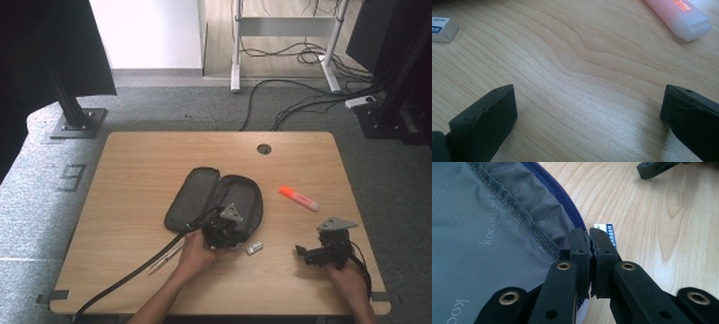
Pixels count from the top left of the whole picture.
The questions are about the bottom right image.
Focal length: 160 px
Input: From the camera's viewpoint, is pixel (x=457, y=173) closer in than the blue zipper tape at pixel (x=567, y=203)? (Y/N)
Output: N.
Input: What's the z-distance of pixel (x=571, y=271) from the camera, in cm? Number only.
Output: 7.1
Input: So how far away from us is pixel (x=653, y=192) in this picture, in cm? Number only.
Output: 19.2
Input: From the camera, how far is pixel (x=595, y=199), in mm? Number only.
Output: 173
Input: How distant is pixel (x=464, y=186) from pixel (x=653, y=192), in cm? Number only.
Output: 20.0
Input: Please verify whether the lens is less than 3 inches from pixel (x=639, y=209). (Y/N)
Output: N.
